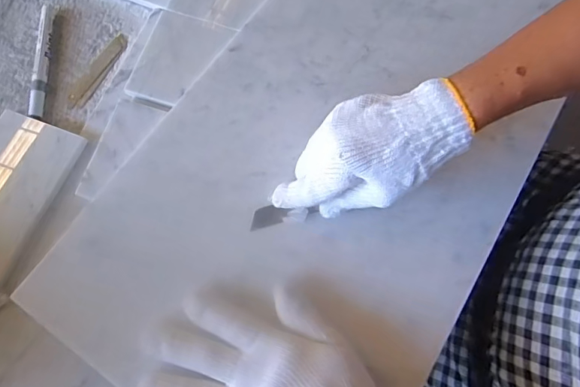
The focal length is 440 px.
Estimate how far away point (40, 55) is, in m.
0.49
